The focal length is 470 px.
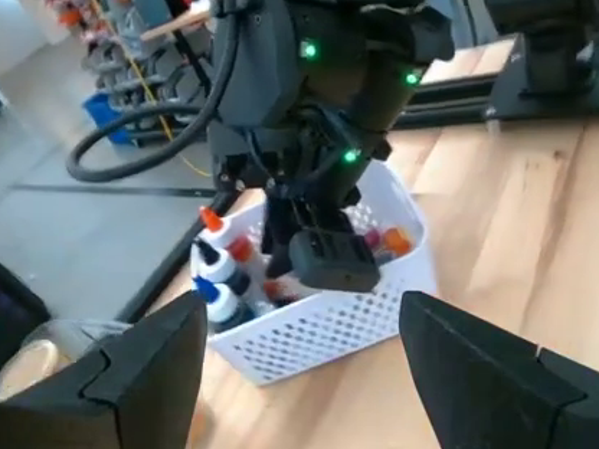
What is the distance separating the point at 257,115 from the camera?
23.6 cm

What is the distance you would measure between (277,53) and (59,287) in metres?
2.65

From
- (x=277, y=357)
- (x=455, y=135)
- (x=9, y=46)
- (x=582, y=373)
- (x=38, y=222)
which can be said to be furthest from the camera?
(x=9, y=46)

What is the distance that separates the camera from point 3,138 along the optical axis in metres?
4.83

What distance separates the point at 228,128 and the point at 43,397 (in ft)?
0.76

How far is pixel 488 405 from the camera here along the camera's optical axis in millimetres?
74

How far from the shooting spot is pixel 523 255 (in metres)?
0.39

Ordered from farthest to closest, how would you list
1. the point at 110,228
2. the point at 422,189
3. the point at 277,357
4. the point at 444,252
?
1. the point at 110,228
2. the point at 422,189
3. the point at 444,252
4. the point at 277,357

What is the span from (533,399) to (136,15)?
2.93 meters

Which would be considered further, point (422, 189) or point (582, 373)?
point (422, 189)

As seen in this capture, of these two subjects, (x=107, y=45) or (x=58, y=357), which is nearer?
(x=58, y=357)

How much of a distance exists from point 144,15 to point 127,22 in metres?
0.17

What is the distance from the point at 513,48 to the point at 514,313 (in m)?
0.37

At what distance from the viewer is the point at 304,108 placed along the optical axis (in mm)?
263

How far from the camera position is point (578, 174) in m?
0.42

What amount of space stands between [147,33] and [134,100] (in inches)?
27.79

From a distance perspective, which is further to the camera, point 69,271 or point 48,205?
point 48,205

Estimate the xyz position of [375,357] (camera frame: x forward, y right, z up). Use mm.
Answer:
(370, 59, -105)

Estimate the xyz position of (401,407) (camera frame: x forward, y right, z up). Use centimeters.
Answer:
(33.2, 7.1, -13.0)

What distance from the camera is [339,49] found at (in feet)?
0.76

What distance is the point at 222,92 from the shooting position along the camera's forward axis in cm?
24.6

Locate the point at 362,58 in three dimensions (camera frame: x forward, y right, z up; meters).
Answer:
(0.243, 0.031, 0.085)

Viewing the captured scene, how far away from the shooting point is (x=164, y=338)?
0.08 metres
